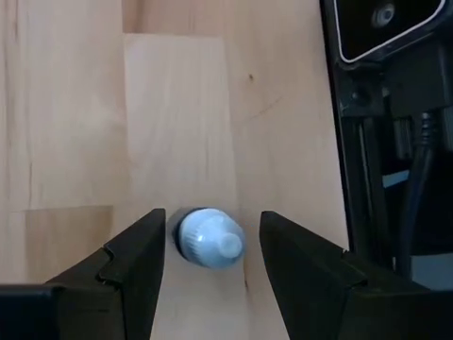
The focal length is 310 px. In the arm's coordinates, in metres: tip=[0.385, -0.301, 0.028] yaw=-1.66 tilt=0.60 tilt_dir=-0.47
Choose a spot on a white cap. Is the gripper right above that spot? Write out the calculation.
White cap: pixel (210, 234)
Spot straight below the gripper: (219, 226)
Offset right in the image ≈ -0.004 m
Offset up in the image ≈ -0.003 m
Image right, in the arm's axes = (cos(yaw), sin(yaw)) = (cos(-1.66), sin(-1.66)) = (-0.089, -0.996)
Image up, in the arm's axes = (-sin(yaw), cos(yaw)) = (0.996, -0.089)
Move = offset right * image right + offset up * image up = -0.004 * (-0.089, -0.996) + (-0.003) * (0.996, -0.089) = (-0.003, 0.004) m
Goal = tip + move = (0.385, -0.301) + (-0.003, 0.004) = (0.382, -0.297) m
Distance to move = sqrt((-0.003)^2 + 0.004^2) = 0.005 m
Lined up (within 0.02 m)? 0.005 < 0.02, so yes
